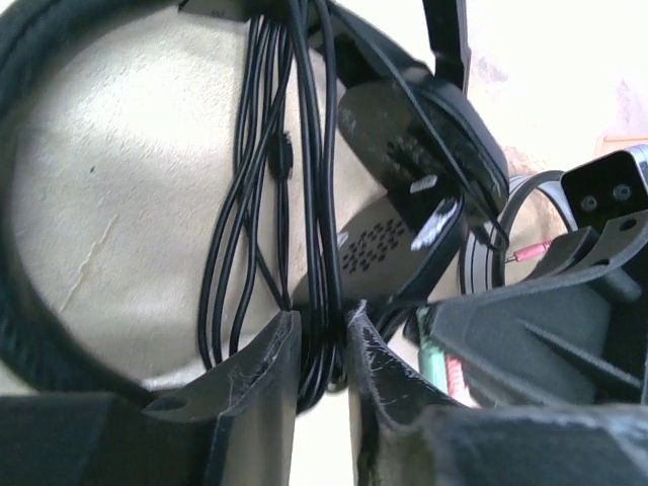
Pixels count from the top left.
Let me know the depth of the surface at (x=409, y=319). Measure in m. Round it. 0.15
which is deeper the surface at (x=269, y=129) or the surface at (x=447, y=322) surface at (x=269, y=129)
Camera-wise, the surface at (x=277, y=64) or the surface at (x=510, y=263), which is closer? surface at (x=277, y=64)
